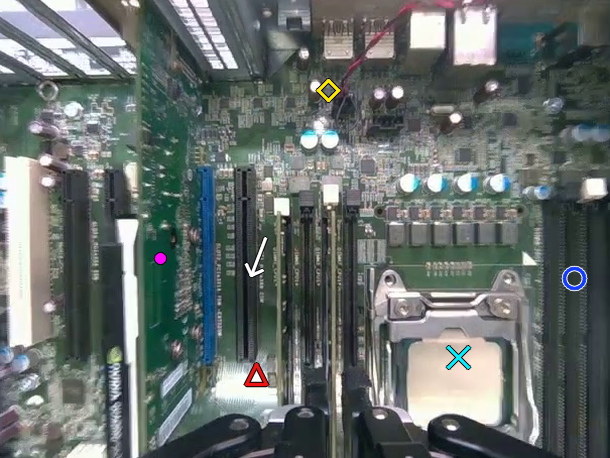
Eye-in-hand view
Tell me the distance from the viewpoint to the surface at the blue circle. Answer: about 18.5 cm
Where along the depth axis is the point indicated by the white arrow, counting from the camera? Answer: about 18.7 cm
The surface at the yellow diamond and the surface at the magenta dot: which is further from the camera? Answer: the surface at the yellow diamond
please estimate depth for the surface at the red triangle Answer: about 19.1 cm
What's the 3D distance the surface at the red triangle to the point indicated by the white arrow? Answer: about 4.8 cm
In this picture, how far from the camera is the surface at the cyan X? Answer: about 18.2 cm
